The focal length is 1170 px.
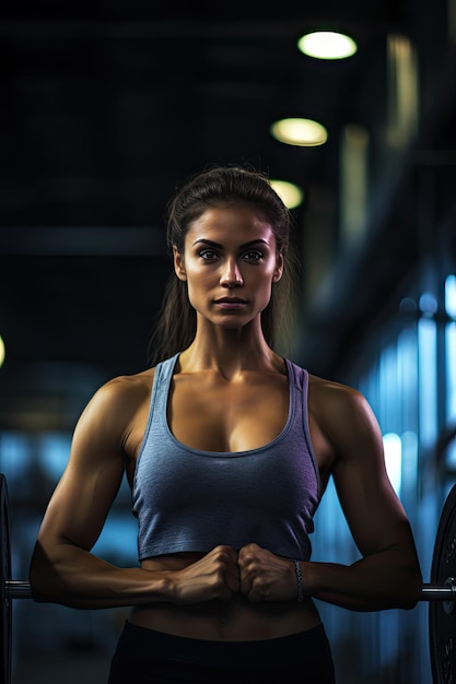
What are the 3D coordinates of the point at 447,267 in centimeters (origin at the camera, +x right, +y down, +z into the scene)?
(91, -31, 483)

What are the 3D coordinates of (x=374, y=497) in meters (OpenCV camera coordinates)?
(0.21, 0.23, 1.70)

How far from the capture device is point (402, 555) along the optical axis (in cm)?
166

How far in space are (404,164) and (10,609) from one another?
10.5 ft

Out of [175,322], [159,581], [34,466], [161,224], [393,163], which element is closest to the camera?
[159,581]

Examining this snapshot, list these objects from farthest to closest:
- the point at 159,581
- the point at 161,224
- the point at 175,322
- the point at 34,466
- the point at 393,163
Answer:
the point at 34,466 → the point at 161,224 → the point at 393,163 → the point at 175,322 → the point at 159,581

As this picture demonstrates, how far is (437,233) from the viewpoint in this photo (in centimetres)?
487

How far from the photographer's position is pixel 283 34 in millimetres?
4914

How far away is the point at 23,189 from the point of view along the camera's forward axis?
7387 mm

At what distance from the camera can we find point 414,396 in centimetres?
503

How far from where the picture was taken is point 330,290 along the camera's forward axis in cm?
721

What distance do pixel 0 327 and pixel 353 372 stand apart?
3615 millimetres

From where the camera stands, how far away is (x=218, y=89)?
5.72 m

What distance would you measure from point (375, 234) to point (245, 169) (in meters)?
3.73

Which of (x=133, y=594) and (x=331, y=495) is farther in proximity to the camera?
(x=331, y=495)

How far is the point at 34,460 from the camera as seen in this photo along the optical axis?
30.9 feet

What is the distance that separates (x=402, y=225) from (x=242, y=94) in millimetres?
1166

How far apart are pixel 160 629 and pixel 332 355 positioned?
731 cm

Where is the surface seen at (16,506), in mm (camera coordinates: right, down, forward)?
(-1665, 1298, 9195)

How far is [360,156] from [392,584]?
438 centimetres

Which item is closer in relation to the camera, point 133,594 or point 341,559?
point 133,594

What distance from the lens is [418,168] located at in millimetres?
4555
